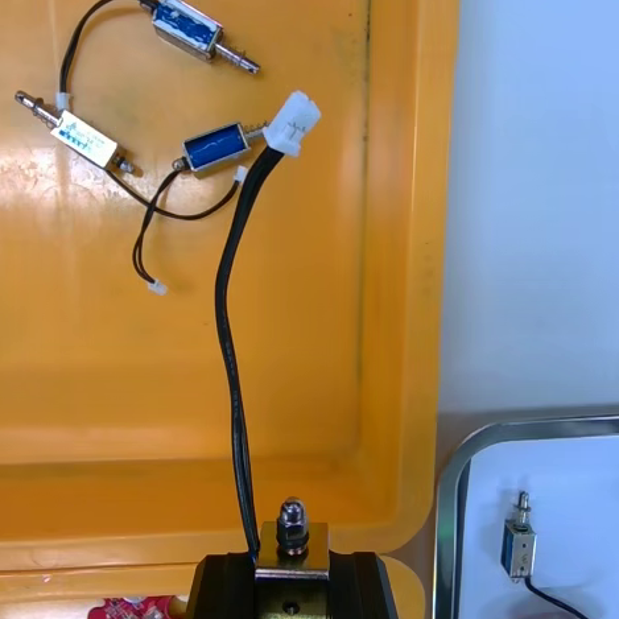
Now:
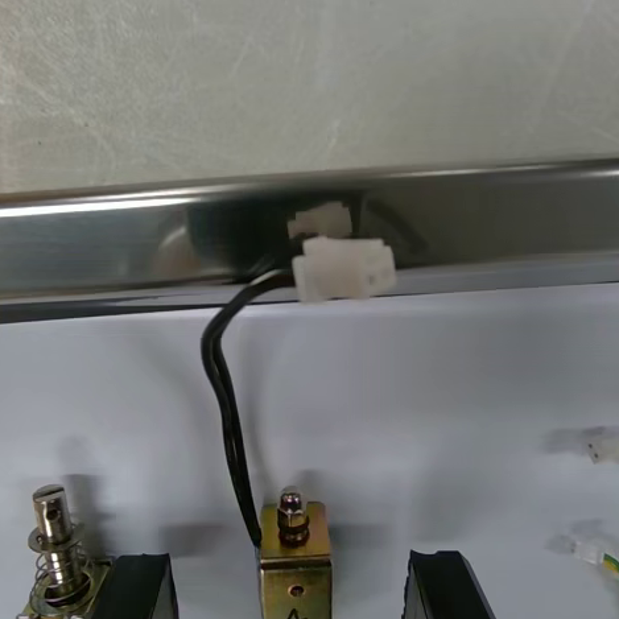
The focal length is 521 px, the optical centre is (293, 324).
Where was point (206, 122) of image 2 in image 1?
[579, 383]
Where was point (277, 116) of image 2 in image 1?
[598, 382]
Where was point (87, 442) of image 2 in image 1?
[528, 477]
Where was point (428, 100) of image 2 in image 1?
out of view
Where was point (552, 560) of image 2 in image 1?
out of view
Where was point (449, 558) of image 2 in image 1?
on the gripper
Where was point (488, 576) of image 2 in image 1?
out of view
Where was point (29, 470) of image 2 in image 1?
[507, 487]
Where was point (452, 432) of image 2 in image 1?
out of view
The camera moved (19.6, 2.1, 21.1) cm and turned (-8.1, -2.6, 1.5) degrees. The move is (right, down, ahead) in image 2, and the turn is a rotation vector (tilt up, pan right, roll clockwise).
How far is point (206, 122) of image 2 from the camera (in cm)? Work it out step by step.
Match in image 1: (579, 383)
Lens distortion: small
Corrected for the turn = (579, 383) rotated by (8.1, 2.6, -1.5) degrees = (610, 302)
Parallax in x = 610 - 206 = 404 px
Pixels from centre = 610 - 293 = 317 px
Depth = (focal length * move right - pixels from centre * move ahead) / parallax = (521 * 19.6 - 317 * 21.1) / 404 = (10211.6 - 6688.7) / 404 = 3522.9 / 404 = 8.7 cm
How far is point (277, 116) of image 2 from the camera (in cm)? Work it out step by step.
Match in image 1: (598, 382)
Lens distortion: small
Corrected for the turn = (598, 382) rotated by (8.1, 2.6, -1.5) degrees = (630, 300)
Parallax in x = 630 - 277 = 353 px
Pixels from centre = 630 - 293 = 337 px
Depth = (focal length * move right - pixels from centre * move ahead) / parallax = (521 * 19.6 - 337 * 21.1) / 353 = (10211.6 - 7110.7) / 353 = 3100.9 / 353 = 8.8 cm
